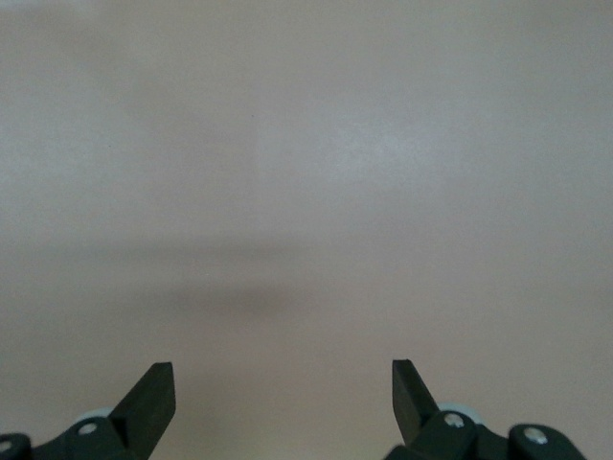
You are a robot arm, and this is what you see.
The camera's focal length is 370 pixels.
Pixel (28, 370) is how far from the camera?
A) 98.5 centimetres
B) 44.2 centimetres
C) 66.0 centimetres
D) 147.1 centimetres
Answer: C
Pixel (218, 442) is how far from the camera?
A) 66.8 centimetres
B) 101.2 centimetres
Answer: A
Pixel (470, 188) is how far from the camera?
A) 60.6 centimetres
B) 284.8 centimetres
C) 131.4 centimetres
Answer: A
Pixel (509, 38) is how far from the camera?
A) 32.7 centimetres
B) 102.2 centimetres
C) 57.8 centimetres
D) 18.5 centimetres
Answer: C
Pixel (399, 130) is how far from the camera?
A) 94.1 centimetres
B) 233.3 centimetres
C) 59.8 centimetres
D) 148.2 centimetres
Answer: C
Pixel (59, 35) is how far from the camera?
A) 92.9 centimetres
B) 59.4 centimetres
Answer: B
